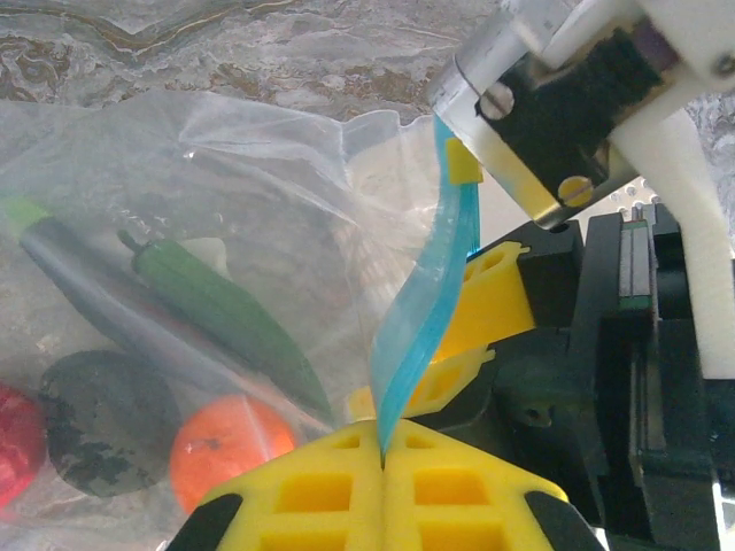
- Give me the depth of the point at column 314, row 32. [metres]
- 0.336 metres
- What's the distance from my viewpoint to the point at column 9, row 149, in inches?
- 10.1 inches
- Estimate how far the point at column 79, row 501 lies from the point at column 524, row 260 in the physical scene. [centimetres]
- 25.5 centimetres
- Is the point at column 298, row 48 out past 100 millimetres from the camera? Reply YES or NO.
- YES
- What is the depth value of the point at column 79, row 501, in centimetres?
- 23.5 centimetres
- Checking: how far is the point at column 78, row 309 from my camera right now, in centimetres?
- 25.5 centimetres
